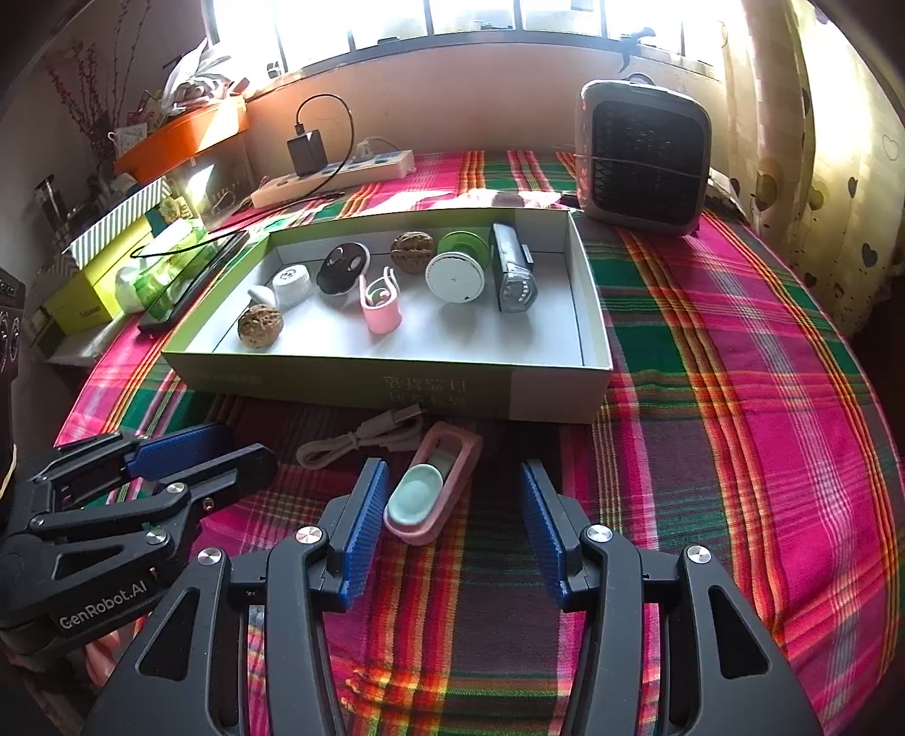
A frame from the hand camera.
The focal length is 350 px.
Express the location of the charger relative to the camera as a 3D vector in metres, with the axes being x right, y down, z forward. (-0.204, -0.323, 0.390)
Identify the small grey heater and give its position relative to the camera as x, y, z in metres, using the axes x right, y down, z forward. (0.149, -0.171, 0.199)
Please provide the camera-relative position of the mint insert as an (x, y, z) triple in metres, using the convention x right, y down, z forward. (-0.006, 0.039, 0.122)
